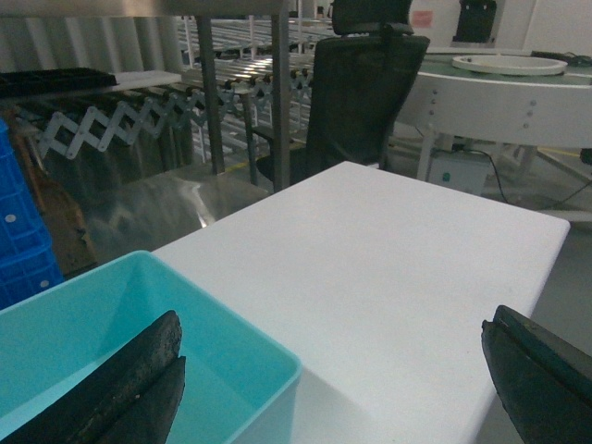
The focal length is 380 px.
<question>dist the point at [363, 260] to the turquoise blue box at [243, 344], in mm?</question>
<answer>300 mm</answer>
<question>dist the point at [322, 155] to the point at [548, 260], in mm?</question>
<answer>908 mm</answer>
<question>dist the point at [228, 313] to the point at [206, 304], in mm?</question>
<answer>34 mm</answer>
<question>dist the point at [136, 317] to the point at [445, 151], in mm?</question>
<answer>1738 mm</answer>
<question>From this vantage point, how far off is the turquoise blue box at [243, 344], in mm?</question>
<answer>314 mm</answer>
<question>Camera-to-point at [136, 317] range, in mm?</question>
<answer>413 mm</answer>
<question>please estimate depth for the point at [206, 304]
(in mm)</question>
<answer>334 mm</answer>
